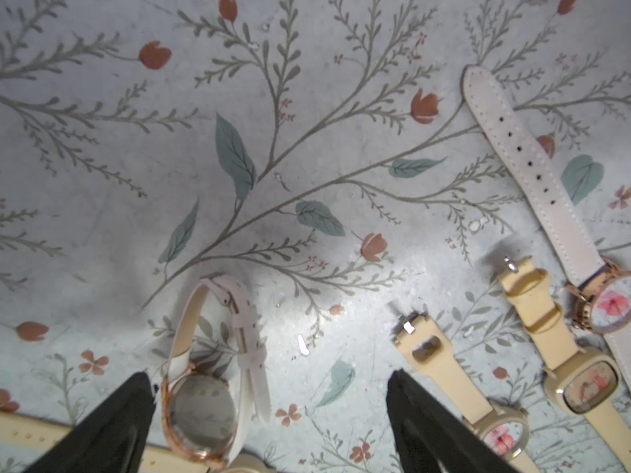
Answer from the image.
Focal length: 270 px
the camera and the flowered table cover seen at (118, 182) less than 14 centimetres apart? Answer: Yes.
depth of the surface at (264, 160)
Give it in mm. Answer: Approx. 103 millimetres.
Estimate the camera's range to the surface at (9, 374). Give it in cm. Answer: Approx. 9.9 centimetres.
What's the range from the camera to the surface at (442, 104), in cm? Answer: Approx. 11.5 centimetres.
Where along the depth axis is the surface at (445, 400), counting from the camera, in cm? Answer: Approx. 16.1 centimetres.
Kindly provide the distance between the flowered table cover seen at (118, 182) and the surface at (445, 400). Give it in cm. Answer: Approx. 19.0 centimetres.
